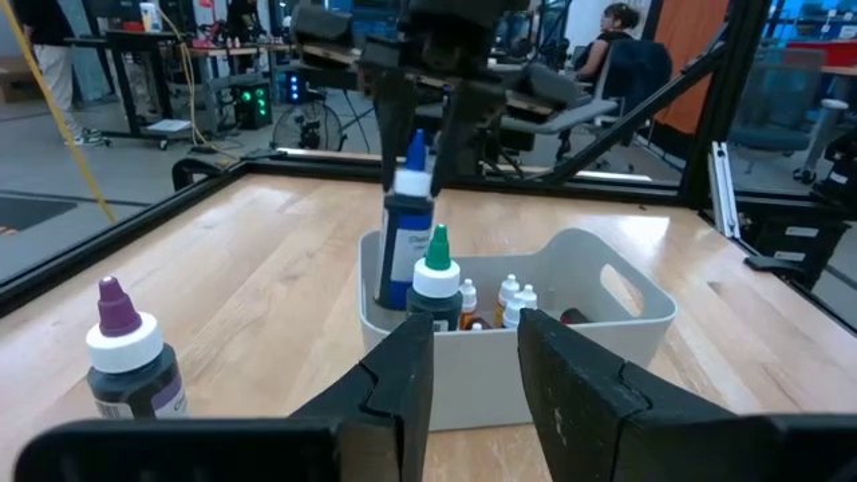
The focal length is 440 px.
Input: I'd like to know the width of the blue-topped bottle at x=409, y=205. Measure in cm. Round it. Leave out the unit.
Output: 3
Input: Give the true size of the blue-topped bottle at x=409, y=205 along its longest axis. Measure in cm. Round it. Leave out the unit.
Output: 12
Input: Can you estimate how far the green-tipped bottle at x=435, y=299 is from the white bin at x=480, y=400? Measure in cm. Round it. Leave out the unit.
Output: 6
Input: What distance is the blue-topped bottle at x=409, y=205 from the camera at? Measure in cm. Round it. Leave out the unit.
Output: 27
